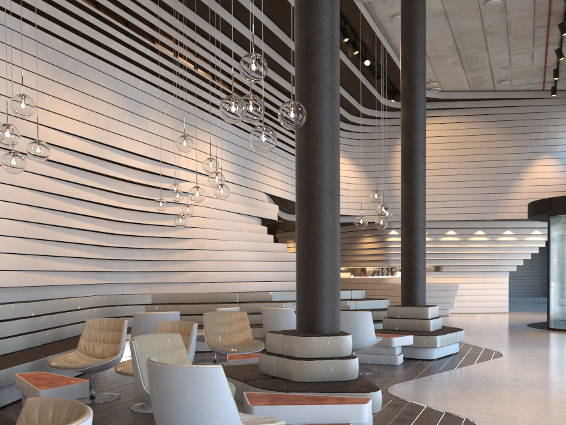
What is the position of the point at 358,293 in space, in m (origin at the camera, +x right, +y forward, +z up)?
(1.41, 10.82, -1.49)

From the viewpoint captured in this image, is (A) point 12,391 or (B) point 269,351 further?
(A) point 12,391

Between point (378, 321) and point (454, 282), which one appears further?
point (454, 282)

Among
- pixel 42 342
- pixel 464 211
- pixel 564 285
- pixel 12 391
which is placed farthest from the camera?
pixel 464 211

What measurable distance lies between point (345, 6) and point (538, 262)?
24.7 m

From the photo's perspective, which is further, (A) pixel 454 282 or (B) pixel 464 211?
(A) pixel 454 282

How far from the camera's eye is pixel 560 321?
11.9m

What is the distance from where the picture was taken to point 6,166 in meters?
4.37

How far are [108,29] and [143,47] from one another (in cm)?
75

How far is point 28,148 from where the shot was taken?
455cm

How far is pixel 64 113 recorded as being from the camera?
7114mm

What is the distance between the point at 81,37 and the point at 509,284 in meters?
28.9

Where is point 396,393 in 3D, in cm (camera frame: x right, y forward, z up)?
(113, 566, -179)

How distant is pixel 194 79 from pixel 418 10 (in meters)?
3.61

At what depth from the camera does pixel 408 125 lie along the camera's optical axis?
9.07 metres

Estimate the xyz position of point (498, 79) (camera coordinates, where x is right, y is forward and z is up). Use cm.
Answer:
(552, 1554, 335)

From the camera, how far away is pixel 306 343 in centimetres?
452

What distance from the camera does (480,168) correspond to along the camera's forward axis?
16555mm

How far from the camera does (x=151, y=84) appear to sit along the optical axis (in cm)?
890

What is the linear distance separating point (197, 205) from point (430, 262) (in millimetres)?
9770

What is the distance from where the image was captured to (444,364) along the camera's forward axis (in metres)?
7.58

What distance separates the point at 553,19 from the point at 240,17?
20.3 ft

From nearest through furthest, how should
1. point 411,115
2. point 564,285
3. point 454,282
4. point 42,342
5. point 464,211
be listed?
1. point 42,342
2. point 411,115
3. point 564,285
4. point 464,211
5. point 454,282
